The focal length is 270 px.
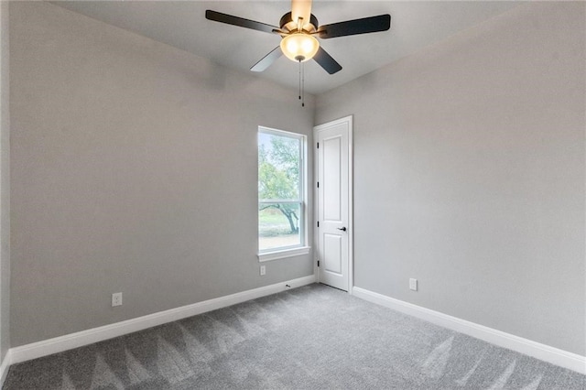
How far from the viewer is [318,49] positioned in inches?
81.7

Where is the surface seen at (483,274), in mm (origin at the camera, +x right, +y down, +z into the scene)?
(1757, 729, 2516)

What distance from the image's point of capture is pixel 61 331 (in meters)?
2.32

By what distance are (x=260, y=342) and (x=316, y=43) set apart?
98.5 inches

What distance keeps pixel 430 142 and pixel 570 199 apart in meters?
1.20

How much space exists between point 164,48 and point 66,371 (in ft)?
9.79

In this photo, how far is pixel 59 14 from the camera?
7.61ft

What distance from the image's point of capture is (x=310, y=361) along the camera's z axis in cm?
218

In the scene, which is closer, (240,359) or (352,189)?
(240,359)

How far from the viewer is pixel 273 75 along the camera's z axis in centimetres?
355

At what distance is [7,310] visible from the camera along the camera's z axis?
2074mm

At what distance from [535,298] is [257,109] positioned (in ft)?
11.2

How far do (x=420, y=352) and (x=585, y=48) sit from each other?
2.65 m

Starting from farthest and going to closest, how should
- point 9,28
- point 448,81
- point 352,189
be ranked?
point 352,189
point 448,81
point 9,28

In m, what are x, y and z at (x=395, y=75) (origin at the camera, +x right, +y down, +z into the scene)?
(1.20, -1.40, 3.21)

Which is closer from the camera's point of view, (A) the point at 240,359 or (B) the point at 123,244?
(A) the point at 240,359

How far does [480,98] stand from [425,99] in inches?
20.9

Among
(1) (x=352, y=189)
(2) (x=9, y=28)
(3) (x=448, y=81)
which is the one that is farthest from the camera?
(1) (x=352, y=189)

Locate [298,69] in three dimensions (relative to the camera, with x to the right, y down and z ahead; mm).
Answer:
(62, -1561, 3391)

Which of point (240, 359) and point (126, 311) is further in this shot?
point (126, 311)

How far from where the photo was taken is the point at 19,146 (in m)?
2.16

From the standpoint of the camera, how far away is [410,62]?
10.0 ft

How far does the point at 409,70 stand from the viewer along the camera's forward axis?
121 inches
